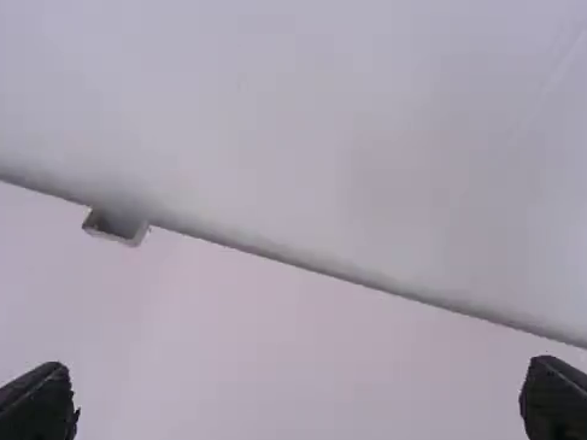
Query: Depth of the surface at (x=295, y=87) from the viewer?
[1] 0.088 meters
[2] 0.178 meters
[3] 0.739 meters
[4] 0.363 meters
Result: 4
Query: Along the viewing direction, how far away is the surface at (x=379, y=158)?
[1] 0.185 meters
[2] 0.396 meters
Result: 2
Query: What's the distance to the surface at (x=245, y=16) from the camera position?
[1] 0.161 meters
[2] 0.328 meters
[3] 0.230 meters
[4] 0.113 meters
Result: 2
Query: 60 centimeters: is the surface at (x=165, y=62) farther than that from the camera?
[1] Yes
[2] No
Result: 2
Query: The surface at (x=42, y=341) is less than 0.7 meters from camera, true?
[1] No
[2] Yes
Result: 2
